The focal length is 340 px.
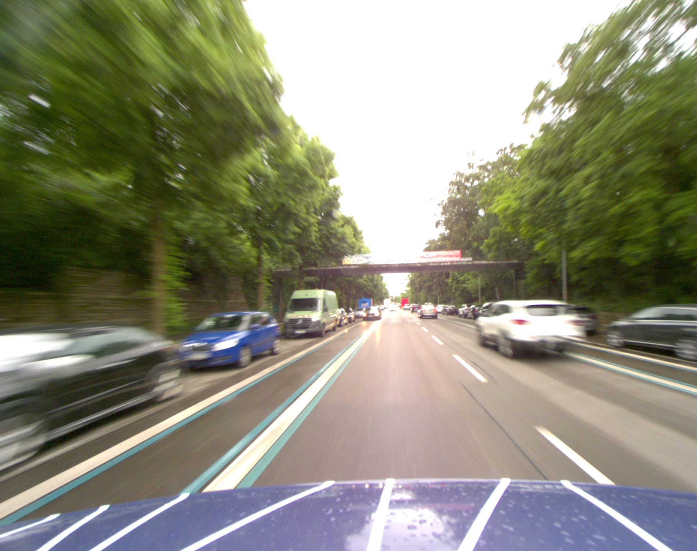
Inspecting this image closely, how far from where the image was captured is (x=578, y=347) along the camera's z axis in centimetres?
687

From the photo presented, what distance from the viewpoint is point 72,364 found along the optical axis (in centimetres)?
519

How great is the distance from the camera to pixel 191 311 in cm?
2231

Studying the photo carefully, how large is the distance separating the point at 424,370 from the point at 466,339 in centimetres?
772

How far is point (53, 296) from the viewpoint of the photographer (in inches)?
559

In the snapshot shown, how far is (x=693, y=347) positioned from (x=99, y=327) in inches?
817

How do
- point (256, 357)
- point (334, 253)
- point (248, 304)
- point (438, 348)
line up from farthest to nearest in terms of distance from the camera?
point (248, 304) → point (334, 253) → point (438, 348) → point (256, 357)

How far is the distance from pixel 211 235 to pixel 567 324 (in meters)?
15.1

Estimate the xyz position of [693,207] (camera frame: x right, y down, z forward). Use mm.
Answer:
(12034, -2424, 10757)

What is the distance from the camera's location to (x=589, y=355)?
22.5 ft

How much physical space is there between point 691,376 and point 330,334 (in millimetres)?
15817

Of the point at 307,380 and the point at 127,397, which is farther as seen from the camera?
the point at 307,380

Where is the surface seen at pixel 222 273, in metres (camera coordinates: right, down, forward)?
(-7.88, -0.04, 23.41)

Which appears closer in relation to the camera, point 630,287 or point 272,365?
point 272,365

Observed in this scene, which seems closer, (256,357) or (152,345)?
(152,345)

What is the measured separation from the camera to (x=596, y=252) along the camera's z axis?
12.5 m

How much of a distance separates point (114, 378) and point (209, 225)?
12.6 meters

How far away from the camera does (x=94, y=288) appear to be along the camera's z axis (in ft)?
52.7

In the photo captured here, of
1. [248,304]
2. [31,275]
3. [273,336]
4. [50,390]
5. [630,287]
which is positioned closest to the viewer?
[50,390]

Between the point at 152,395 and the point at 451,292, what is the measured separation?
62.7 metres

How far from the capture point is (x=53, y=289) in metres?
14.4

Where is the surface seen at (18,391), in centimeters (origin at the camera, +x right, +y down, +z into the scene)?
(-341, 124, 396)

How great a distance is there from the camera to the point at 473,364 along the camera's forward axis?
910 centimetres
